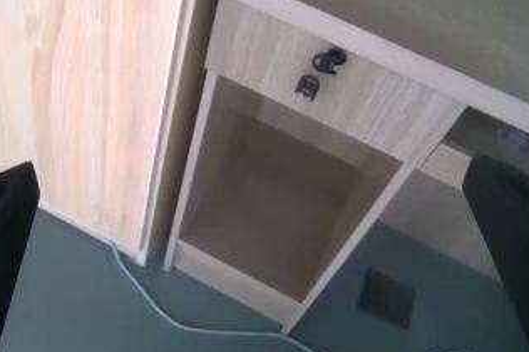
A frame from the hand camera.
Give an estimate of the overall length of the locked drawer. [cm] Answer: 29 centimetres.
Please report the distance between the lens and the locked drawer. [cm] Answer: 62 centimetres.
